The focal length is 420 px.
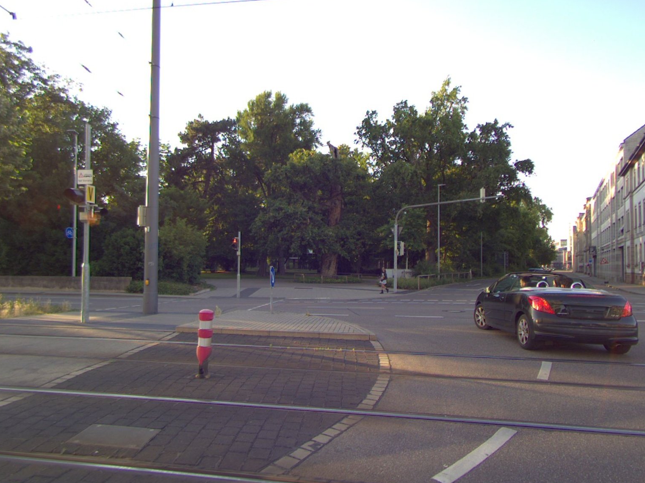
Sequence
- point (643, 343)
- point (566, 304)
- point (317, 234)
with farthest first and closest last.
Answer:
1. point (317, 234)
2. point (643, 343)
3. point (566, 304)

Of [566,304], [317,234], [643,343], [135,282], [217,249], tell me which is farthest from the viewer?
[217,249]

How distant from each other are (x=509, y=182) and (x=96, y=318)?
42921 millimetres

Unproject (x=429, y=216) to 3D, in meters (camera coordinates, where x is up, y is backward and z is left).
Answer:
(2.40, -41.98, -10.47)

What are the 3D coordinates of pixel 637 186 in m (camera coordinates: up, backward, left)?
(5.03, -41.70, -29.86)

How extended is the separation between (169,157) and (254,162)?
10904 mm

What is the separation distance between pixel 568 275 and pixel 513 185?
117 ft

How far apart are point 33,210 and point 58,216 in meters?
1.34

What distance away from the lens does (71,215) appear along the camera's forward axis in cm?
2480

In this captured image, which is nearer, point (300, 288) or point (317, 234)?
point (300, 288)

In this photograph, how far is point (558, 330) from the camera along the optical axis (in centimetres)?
700

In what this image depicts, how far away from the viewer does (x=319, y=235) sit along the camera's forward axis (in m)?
34.4

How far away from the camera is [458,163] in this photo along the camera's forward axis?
44.0 m

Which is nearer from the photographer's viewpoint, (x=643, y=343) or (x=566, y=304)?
(x=566, y=304)

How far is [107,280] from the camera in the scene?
22.8 metres

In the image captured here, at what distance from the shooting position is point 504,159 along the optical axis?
44419 mm

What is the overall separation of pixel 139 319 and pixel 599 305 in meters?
9.31

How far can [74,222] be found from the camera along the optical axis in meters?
25.1

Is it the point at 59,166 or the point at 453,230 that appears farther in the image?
the point at 453,230

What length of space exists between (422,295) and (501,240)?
46.9 m

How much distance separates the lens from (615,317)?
22.7ft

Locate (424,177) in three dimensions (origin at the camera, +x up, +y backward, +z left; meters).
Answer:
(6.71, -46.55, -11.10)

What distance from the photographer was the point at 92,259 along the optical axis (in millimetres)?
24389
